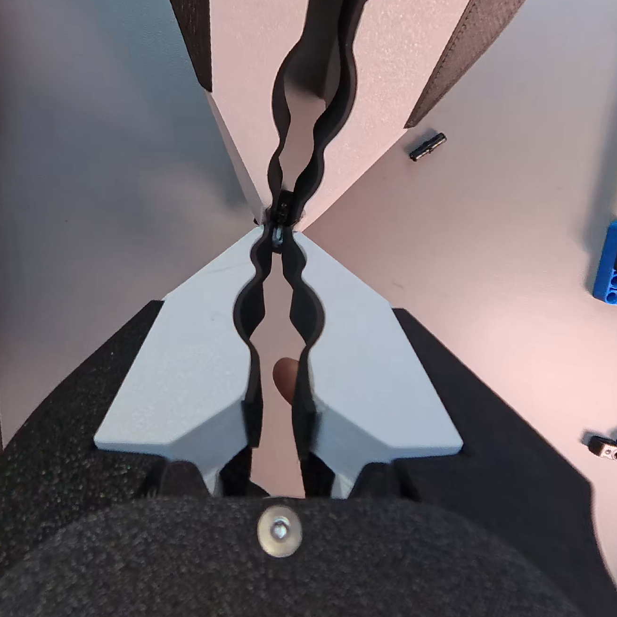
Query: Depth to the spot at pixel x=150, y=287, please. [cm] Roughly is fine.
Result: 19 centimetres
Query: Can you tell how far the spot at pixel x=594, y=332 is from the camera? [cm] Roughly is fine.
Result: 21 centimetres
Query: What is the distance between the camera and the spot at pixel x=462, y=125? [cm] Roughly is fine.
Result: 17 centimetres
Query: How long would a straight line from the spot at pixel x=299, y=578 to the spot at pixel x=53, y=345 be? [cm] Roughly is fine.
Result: 20 centimetres
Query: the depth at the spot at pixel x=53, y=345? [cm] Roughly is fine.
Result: 19 centimetres
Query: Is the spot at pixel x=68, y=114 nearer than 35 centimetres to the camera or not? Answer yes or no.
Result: yes
